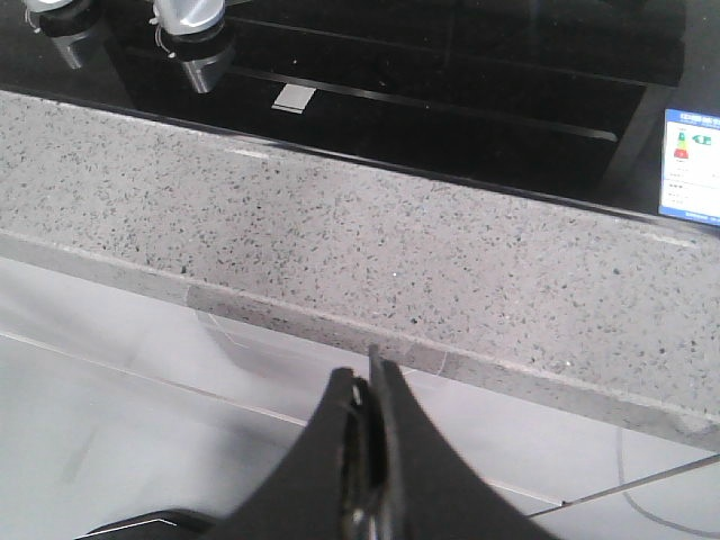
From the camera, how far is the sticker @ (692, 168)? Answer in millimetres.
272
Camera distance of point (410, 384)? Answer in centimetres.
26.2
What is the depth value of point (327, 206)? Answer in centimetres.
28.1
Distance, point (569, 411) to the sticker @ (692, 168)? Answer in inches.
5.3
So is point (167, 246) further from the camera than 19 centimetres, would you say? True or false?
True
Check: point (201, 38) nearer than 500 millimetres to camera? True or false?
True
